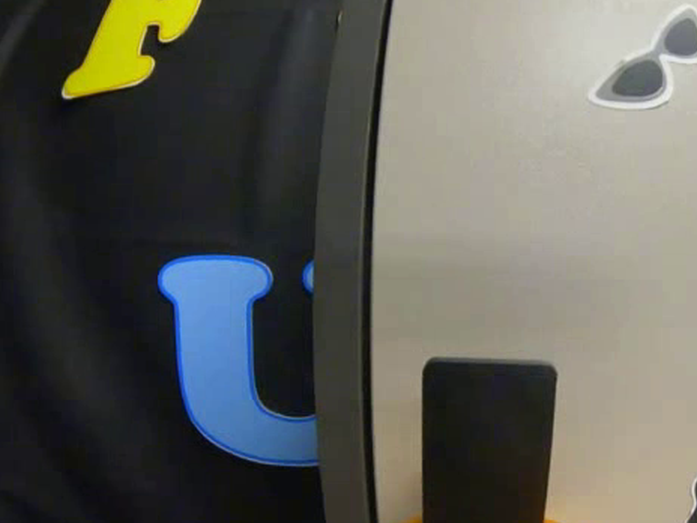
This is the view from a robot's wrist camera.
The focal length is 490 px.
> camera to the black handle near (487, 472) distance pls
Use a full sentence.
The black handle near (487, 472) is at a depth of 10.0 centimetres.
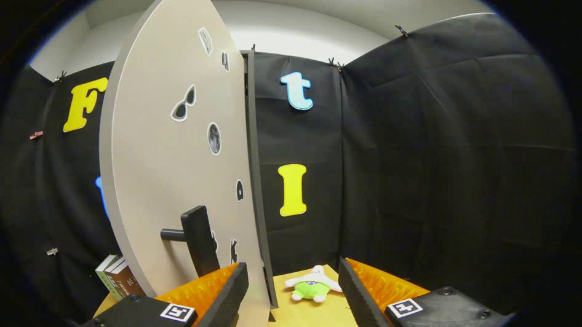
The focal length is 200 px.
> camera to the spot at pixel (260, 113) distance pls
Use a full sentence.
The spot at pixel (260, 113) is at a depth of 114.4 centimetres.
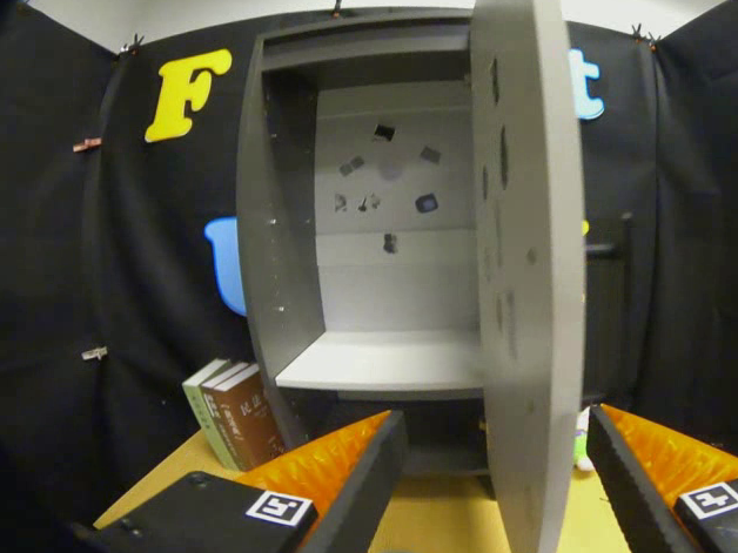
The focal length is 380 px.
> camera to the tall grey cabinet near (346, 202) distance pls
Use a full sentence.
The tall grey cabinet near (346, 202) is at a depth of 80.9 centimetres.
